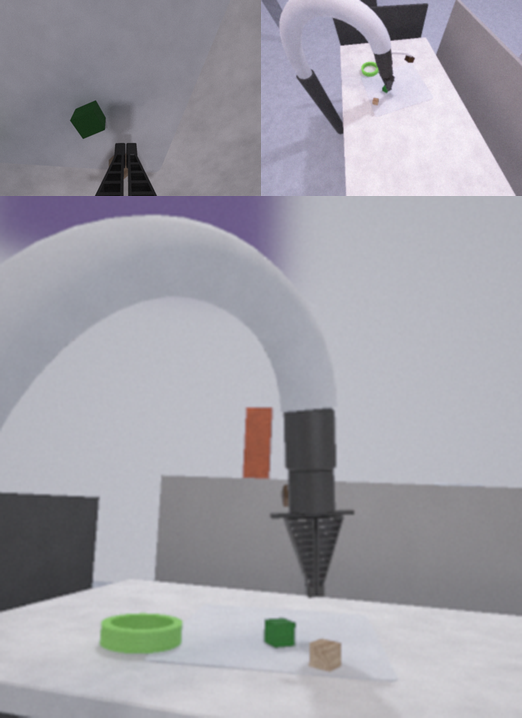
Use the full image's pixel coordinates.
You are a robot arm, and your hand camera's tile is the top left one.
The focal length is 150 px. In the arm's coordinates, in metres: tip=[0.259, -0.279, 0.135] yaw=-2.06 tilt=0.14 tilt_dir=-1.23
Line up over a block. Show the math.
Block: at (88, 119)
Going straight down, the gripper lands at: (121, 117)
Gap right in the image: about -0.039 m
Gap up in the image: about 0.016 m
Image right, in the arm's axes = (cos(yaw), sin(yaw)) = (cos(-2.06), sin(-2.06)) = (-0.470, -0.883)
Image up, in the arm's axes = (-sin(yaw), cos(yaw)) = (0.883, -0.470)
Move = gap right * image right + gap up * image up = -0.039 * (-0.470, -0.883) + 0.016 * (0.883, -0.470) = (0.032, 0.027) m
Goal = tip + move = (0.259, -0.279) + (0.032, 0.027) = (0.291, -0.252) m
Distance to move = sqrt(0.032^2 + 0.027^2) = 0.042 m
Lined up before moving (within 0.02 m)? 0.042 >= 0.02, so no
